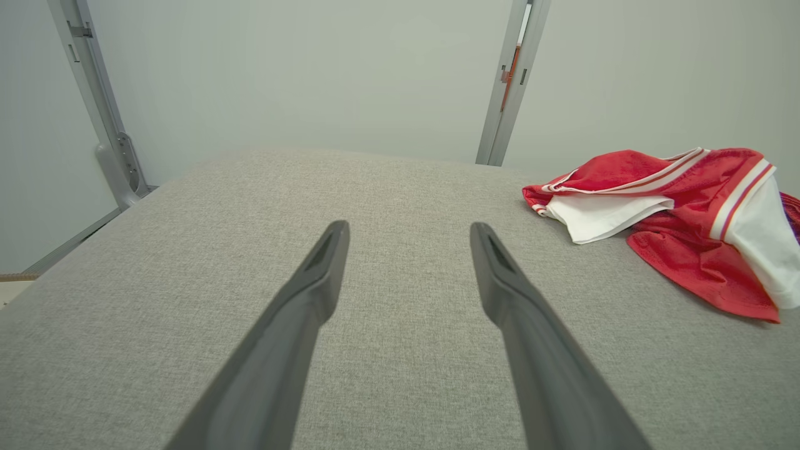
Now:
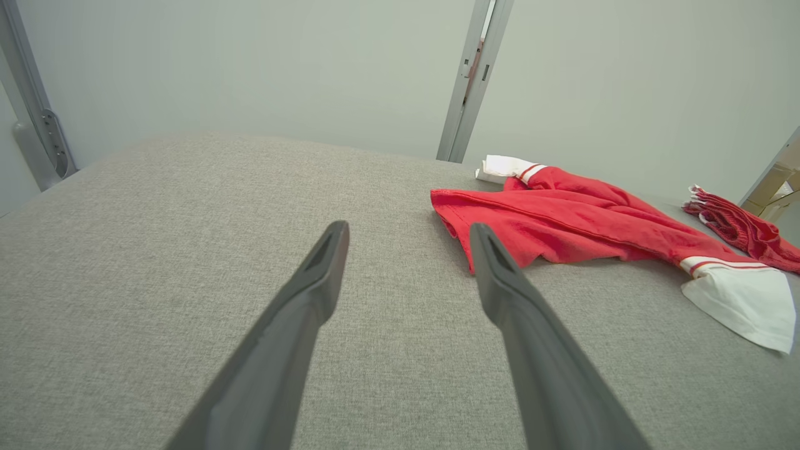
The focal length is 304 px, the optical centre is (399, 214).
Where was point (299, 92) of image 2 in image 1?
[343, 106]
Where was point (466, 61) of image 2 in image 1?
[503, 67]
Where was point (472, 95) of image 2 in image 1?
[509, 100]
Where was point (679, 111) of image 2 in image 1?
[731, 104]
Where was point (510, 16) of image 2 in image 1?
[547, 20]
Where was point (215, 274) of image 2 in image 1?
[296, 269]
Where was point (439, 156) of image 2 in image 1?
[478, 161]
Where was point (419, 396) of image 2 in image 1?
[487, 378]
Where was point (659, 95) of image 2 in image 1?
[708, 89]
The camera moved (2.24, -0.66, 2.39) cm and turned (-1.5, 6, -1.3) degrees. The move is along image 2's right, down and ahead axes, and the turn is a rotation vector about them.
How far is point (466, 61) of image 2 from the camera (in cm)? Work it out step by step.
In image 1: (503, 67)
Lens distortion: small
Corrected for the turn = (503, 67) rotated by (1.5, -6, 1.3) degrees = (473, 64)
Parallax in x = 473 - 466 = 7 px, too small to triangulate
Estimated depth ≈ 70.1 cm
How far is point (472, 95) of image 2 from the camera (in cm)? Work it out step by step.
In image 1: (509, 100)
Lens distortion: small
Corrected for the turn = (509, 100) rotated by (1.5, -6, 1.3) degrees = (478, 97)
Parallax in x = 478 - 472 = 6 px, too small to triangulate
Estimated depth ≈ 74.2 cm
